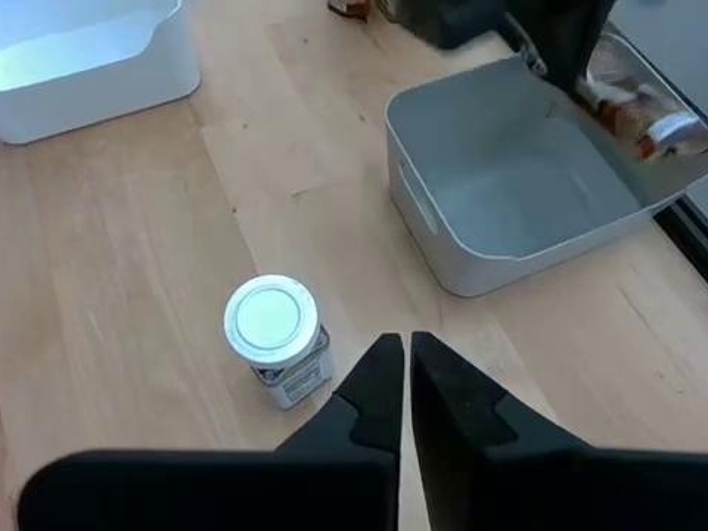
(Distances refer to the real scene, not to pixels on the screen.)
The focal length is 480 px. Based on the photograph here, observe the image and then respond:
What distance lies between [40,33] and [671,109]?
52.2 centimetres

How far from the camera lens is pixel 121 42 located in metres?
0.449

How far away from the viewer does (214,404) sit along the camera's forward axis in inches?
12.25

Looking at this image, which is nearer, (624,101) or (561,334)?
(624,101)

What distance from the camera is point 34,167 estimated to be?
39.3cm

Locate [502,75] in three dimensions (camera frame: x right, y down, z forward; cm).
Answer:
(10.8, -13.9, 34.8)

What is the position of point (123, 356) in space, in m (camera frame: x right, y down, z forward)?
(-0.158, 0.062, 0.325)

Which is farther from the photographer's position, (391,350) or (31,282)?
(31,282)

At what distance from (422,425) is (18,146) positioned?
45.2 cm

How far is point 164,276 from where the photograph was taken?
35.1cm

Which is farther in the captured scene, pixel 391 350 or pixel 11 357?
pixel 11 357

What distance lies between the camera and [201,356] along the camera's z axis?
1.067 feet

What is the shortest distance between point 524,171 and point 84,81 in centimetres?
35.6

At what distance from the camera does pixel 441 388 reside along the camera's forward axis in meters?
0.076

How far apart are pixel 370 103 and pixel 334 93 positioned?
35mm

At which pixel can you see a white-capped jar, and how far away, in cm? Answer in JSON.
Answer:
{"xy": [276, 332], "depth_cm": 22.2}

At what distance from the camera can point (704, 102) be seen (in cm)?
154.1

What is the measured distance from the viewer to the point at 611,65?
30.0 cm
